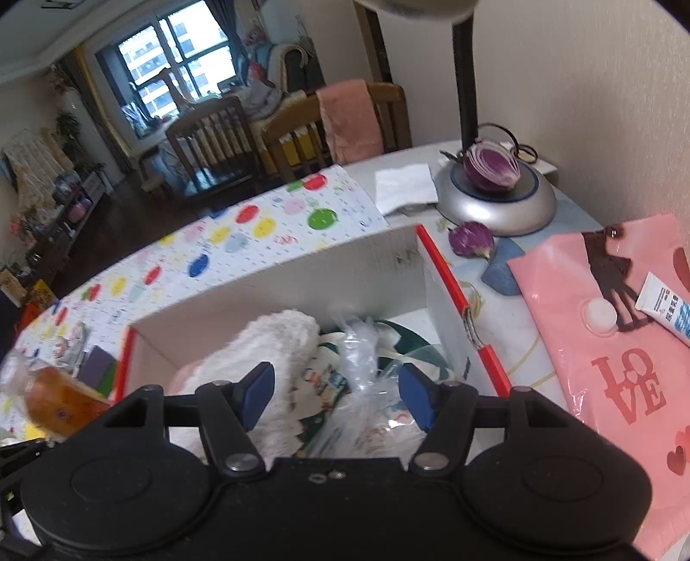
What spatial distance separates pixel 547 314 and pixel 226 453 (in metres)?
0.29

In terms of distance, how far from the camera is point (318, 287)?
261 mm

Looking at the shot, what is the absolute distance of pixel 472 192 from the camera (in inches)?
13.81

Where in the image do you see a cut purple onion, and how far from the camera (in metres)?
(492,168), 0.313 metres

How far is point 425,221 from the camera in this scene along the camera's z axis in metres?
0.38

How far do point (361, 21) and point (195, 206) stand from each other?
1377 millimetres

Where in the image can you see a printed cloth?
(321, 378)

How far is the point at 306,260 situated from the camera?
242 millimetres

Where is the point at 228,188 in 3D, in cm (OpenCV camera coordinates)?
(-49.9, -47.5, 133.9)

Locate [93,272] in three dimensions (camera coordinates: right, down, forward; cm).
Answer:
(-207.7, -18.0, 213.7)

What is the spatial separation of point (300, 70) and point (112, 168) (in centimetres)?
357.7

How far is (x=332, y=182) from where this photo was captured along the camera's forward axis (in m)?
0.49

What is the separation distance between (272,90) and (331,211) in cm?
146.5

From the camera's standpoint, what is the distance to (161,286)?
44.3 cm

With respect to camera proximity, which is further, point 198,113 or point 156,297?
point 198,113

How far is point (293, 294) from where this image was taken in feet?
0.86

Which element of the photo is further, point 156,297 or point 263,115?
point 263,115

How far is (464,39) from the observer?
0.26 meters

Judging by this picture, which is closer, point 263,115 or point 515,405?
point 515,405
